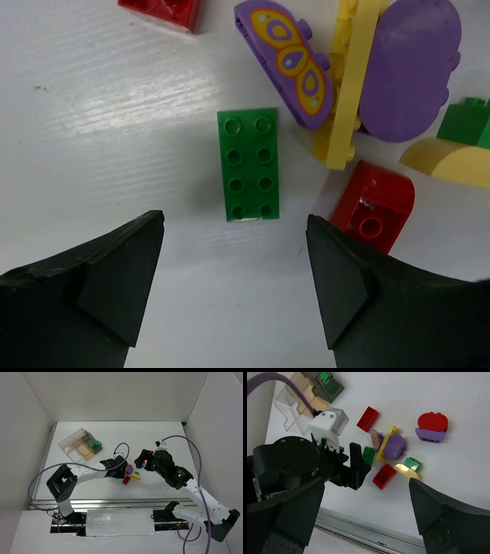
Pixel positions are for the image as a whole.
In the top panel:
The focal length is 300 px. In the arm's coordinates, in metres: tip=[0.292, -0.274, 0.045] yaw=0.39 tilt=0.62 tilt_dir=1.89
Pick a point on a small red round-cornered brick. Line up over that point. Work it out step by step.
Small red round-cornered brick: at (373, 207)
Spot straight below the gripper: (233, 204)
Error right in the picture: about 0.077 m
Error up in the picture: about 0.002 m
Picture right, in the arm's axes = (cos(yaw), sin(yaw)) = (cos(0.39), sin(0.39)) = (0.925, 0.380)
Picture up, in the arm's axes = (-sin(yaw), cos(yaw)) = (-0.380, 0.925)
Move = error right * picture right + error up * picture up = 0.077 * (0.925, 0.380) + 0.002 * (-0.380, 0.925) = (0.070, 0.031) m
New position = tip + move = (0.292, -0.274) + (0.070, 0.031) = (0.362, -0.243) m
Length of the move = sqrt(0.070^2 + 0.031^2) = 0.077 m
Lined up to begin with (within 0.02 m)? 0.077 >= 0.02, so no
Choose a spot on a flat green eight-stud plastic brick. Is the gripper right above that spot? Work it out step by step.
Flat green eight-stud plastic brick: at (247, 164)
Spot straight below the gripper: (233, 204)
Error right in the picture: about 0.009 m
Error up in the picture: about 0.024 m
Picture right, in the arm's axes = (cos(yaw), sin(yaw)) = (cos(0.39), sin(0.39)) = (0.925, 0.380)
Picture up, in the arm's axes = (-sin(yaw), cos(yaw)) = (-0.380, 0.925)
Move = error right * picture right + error up * picture up = 0.009 * (0.925, 0.380) + 0.024 * (-0.380, 0.925) = (-0.001, 0.026) m
New position = tip + move = (0.292, -0.274) + (-0.001, 0.026) = (0.291, -0.248) m
Length of the move = sqrt((-0.001)^2 + 0.026^2) = 0.026 m
Lined up (within 0.02 m)? 0.026 >= 0.02, so no
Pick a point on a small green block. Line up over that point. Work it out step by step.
Small green block: at (469, 123)
Spot straight below the gripper: (233, 204)
Error right in the picture: about 0.119 m
Error up in the picture: about 0.047 m
Picture right, in the arm's axes = (cos(yaw), sin(yaw)) = (cos(0.39), sin(0.39)) = (0.925, 0.380)
Picture up, in the arm's axes = (-sin(yaw), cos(yaw)) = (-0.380, 0.925)
Move = error right * picture right + error up * picture up = 0.119 * (0.925, 0.380) + 0.047 * (-0.380, 0.925) = (0.092, 0.089) m
New position = tip + move = (0.292, -0.274) + (0.092, 0.089) = (0.384, -0.185) m
Length of the move = sqrt(0.092^2 + 0.089^2) = 0.128 m
Lined up to begin with (within 0.02 m)? 0.128 >= 0.02, so no
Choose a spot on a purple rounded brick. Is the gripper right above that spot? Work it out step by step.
Purple rounded brick: at (409, 69)
Spot straight below the gripper: (233, 204)
Error right in the picture: about 0.079 m
Error up in the picture: about 0.071 m
Picture right, in the arm's axes = (cos(yaw), sin(yaw)) = (cos(0.39), sin(0.39)) = (0.925, 0.380)
Picture up, in the arm's axes = (-sin(yaw), cos(yaw)) = (-0.380, 0.925)
Move = error right * picture right + error up * picture up = 0.079 * (0.925, 0.380) + 0.071 * (-0.380, 0.925) = (0.046, 0.096) m
New position = tip + move = (0.292, -0.274) + (0.046, 0.096) = (0.338, -0.178) m
Length of the move = sqrt(0.046^2 + 0.096^2) = 0.106 m
Lined up (within 0.02 m)? 0.106 >= 0.02, so no
